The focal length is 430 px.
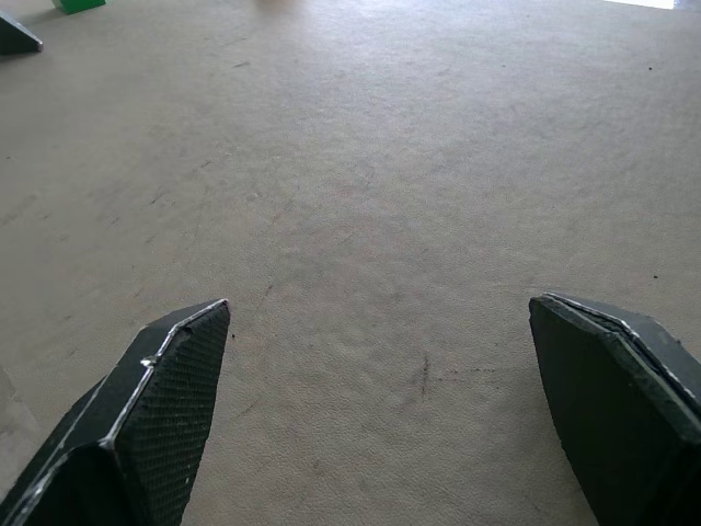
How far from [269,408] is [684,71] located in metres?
0.20

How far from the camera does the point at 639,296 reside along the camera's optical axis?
106 millimetres

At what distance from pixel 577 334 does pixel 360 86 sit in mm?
157

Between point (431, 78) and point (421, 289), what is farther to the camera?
point (431, 78)

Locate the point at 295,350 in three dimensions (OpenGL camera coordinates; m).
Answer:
(-0.012, -0.022, -0.109)

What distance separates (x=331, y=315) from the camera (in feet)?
0.38

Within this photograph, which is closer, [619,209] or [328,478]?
[328,478]

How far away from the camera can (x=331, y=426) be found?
3.74 inches

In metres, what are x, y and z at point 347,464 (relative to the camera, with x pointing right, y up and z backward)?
(0.001, -0.042, -0.089)

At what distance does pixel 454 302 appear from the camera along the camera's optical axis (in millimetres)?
112

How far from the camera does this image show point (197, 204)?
0.509 feet

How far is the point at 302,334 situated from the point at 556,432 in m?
0.06

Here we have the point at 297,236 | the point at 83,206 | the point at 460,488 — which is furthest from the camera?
the point at 83,206

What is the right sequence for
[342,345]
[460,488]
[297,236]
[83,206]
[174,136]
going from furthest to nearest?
[174,136], [83,206], [297,236], [342,345], [460,488]

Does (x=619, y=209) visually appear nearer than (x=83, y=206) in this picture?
Yes

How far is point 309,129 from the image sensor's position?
0.586 feet

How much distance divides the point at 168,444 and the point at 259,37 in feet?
0.81

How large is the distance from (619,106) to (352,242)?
116mm

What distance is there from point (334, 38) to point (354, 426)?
0.22 meters

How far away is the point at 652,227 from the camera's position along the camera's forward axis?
0.12 metres

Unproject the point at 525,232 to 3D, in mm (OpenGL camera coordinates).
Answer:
(52, 8, -124)

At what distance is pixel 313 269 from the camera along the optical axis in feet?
0.42

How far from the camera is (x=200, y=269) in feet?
0.44
